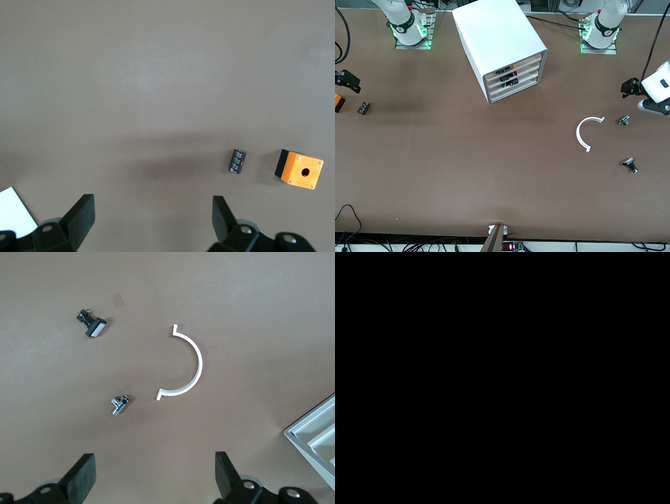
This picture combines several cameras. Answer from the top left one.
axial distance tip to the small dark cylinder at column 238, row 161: 35.8 centimetres
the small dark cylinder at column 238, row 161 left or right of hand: right
